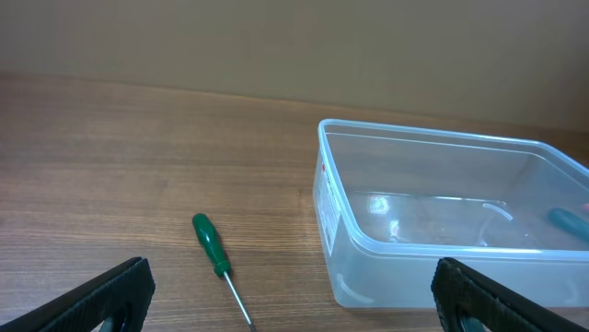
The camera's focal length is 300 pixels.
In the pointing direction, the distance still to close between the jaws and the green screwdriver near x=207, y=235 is 156 mm.
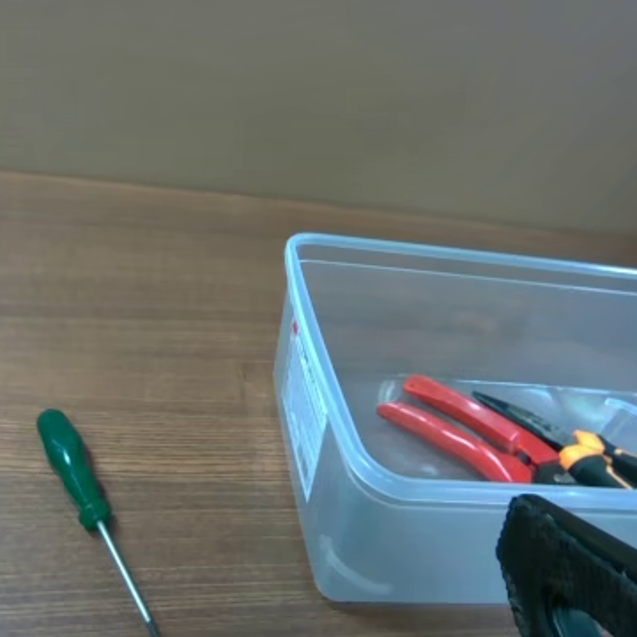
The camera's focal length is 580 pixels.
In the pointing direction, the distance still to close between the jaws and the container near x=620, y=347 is 282 mm.
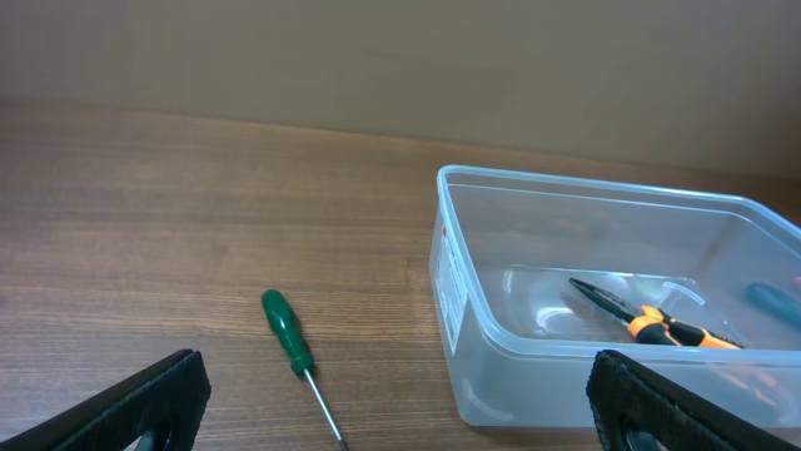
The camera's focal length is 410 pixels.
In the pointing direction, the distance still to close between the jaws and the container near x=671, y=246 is 281 mm.
